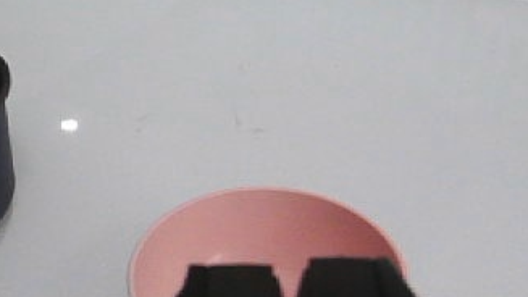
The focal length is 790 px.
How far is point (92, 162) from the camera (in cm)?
56.1
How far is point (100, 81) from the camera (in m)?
0.67
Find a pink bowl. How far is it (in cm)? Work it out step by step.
Pixel: (278, 228)
Edge pixels: (130, 273), (383, 233)
Span in pixels = sqrt((383 - 130)**2 + (273 - 233)**2) = 256 px
True span ~ 13.1 cm
Distance = focal length * true span / span in pixels = 790 * 13.1 / 256 = 40.4 cm
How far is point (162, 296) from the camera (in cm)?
40.2
